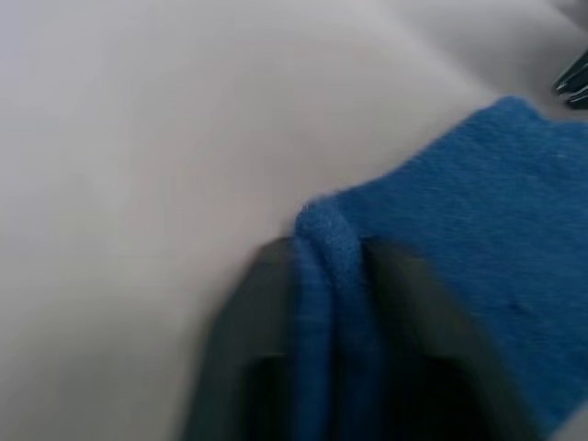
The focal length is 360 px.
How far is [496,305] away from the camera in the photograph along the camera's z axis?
0.296 ft

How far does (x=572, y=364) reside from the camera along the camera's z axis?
0.08m

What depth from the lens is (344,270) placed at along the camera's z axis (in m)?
0.09

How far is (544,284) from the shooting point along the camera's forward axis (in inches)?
3.64

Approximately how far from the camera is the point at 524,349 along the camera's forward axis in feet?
0.28

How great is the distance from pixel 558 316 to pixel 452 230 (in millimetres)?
32

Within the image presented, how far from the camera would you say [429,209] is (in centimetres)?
10.4

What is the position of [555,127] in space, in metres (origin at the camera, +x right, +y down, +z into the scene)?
(0.087, -0.031, 0.119)

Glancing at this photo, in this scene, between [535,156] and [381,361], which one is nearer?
[381,361]

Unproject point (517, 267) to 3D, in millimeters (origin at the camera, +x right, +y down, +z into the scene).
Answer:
(59, 12, 95)

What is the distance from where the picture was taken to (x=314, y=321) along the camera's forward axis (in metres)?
0.08

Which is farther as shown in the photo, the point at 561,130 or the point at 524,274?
the point at 561,130

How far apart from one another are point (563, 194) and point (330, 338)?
0.09 m

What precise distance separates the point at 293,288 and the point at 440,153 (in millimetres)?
68

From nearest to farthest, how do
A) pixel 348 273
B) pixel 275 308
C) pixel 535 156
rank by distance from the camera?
pixel 275 308, pixel 348 273, pixel 535 156

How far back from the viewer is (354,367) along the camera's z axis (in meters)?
0.08

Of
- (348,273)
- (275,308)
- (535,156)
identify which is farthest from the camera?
(535,156)

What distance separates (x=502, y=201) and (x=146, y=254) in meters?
0.10

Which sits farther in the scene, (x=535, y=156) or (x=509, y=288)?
(x=535, y=156)

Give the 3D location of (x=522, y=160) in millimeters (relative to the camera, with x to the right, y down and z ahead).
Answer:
(72, -19, 113)

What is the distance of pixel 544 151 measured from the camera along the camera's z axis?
11.4 cm

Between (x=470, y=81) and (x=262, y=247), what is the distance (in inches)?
4.53

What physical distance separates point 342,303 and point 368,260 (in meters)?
0.01
